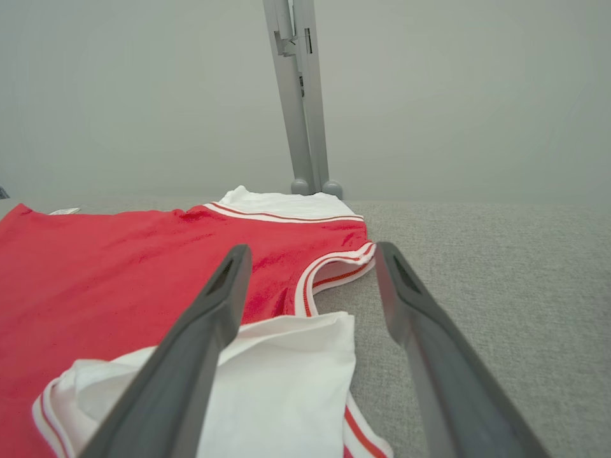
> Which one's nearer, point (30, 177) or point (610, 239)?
point (610, 239)
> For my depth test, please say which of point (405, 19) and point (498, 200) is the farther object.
point (498, 200)
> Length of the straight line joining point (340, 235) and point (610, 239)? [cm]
20.0 cm
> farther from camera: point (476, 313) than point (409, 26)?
no
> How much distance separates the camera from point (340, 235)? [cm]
25.2 cm
